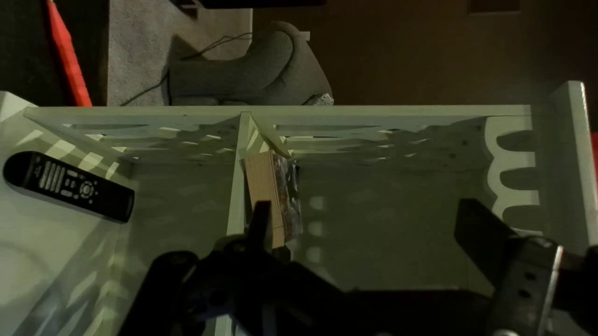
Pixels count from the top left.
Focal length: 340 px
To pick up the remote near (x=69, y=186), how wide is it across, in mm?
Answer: Best guess: 52 mm.
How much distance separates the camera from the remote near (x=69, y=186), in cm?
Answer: Roughly 49.4 cm.
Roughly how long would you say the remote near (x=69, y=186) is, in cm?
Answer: It's 21.5 cm long.
